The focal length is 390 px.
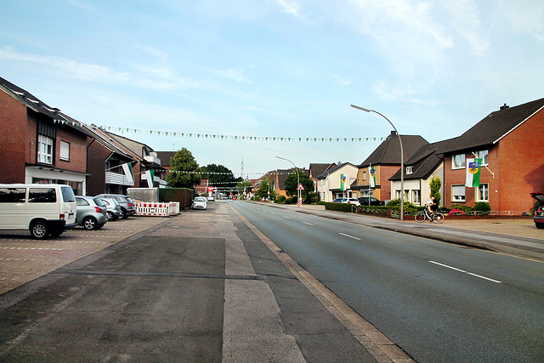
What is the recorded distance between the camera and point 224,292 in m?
6.72

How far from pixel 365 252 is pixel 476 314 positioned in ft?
20.2

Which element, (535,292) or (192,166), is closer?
(535,292)

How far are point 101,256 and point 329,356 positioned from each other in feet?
24.8

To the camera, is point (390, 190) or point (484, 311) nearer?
point (484, 311)

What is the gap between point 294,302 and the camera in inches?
252

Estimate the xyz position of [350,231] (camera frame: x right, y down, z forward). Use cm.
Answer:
(382, 244, 1898)

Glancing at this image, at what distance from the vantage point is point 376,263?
10039 mm

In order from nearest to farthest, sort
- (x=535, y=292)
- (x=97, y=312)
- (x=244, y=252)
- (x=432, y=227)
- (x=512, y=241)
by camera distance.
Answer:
(x=97, y=312)
(x=535, y=292)
(x=244, y=252)
(x=512, y=241)
(x=432, y=227)

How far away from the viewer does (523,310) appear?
593 cm

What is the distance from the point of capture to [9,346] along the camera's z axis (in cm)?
404

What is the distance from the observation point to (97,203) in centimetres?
1723

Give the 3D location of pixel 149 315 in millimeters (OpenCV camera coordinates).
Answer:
(-1656, 1811, 5270)

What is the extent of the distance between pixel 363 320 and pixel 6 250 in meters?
9.76

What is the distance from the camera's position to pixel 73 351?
402 centimetres

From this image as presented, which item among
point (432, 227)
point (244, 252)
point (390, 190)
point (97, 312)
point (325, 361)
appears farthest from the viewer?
point (390, 190)

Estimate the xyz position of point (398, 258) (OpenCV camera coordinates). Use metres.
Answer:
(3.47, 2.13, 10.74)

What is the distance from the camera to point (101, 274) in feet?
25.5

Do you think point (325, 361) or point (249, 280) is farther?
point (249, 280)

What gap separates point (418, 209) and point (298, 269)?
2745 cm

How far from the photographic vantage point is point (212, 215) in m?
32.2

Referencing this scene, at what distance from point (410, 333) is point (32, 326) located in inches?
182

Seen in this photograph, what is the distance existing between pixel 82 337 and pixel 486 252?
12.3m
